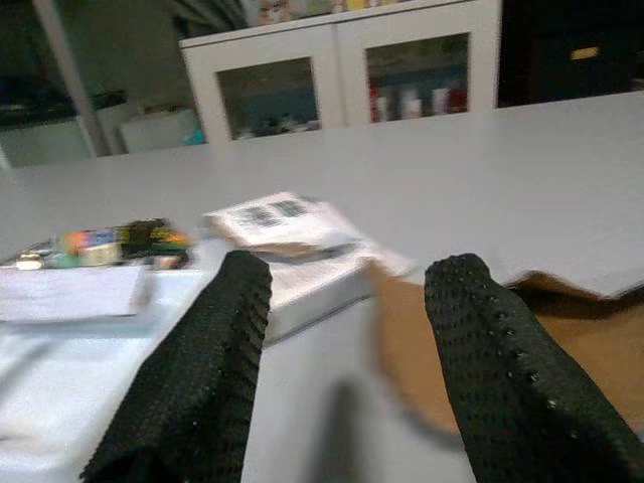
Give me the range from the camera to the spot at (39,281).
A: 1.16 m B: 0.37 m C: 0.20 m D: 0.65 m
Answer:
C
Between the spot at (550,26) and the spot at (135,344), what's closest to the camera?
A: the spot at (550,26) B: the spot at (135,344)
Answer:
B
Compared with the spot at (353,358), is the spot at (204,42) closer to the camera?
A: No B: Yes
Answer:
A
Please report the distance between the lens and the spot at (365,69).
A: 1.36 m B: 0.91 m C: 0.62 m
Answer:
B
Is the gap between the camera and the spot at (247,319) smaller than 0.04 m?
A: No B: Yes
Answer:
A
